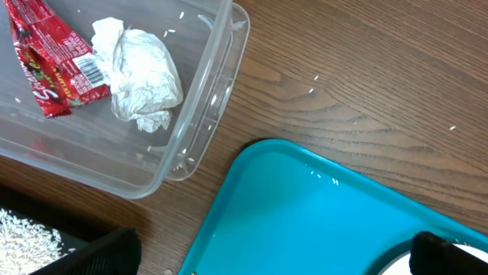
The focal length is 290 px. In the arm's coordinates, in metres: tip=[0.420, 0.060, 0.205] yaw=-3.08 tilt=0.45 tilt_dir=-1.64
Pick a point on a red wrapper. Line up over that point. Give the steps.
Red wrapper: pixel (54, 53)
Going straight down, the gripper lands at: (263, 171)
Gap right in the picture ≈ -0.179 m
Gap up in the picture ≈ 0.105 m
Picture right, in the arm's axes = (cos(yaw), sin(yaw)) = (cos(-3.08), sin(-3.08)) = (-0.998, -0.062)
Picture up, in the arm's axes = (-sin(yaw), cos(yaw)) = (0.062, -0.998)
Move = gap right * picture right + gap up * picture up = -0.179 * (-0.998, -0.062) + 0.105 * (0.062, -0.998) = (0.185, -0.094) m
Goal = tip + move = (0.420, 0.060) + (0.185, -0.094) = (0.605, -0.034) m
Length of the move = sqrt(0.185^2 + (-0.094)^2) = 0.208 m
Already lined up (within 0.02 m)? 0.208 >= 0.02, so no
